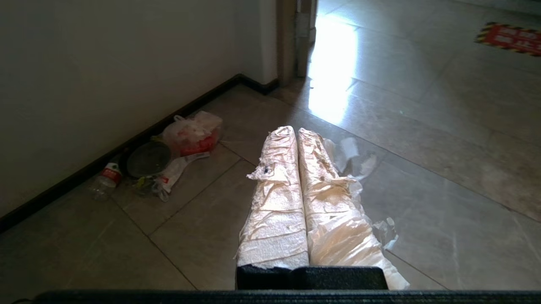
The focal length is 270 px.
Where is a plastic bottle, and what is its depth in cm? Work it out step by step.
Location: (107, 180)
Edge pixels: (94, 199), (118, 165)
Span in the image = √((118 - 94)² + (199 - 165)²) = 42 px
Actual span ≈ 13.2 cm
Distance = focal length · actual span / span in the image = 270 · 13.2 / 42 = 84.9 cm
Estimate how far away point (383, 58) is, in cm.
151.3
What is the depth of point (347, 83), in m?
1.34
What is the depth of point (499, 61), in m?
1.47
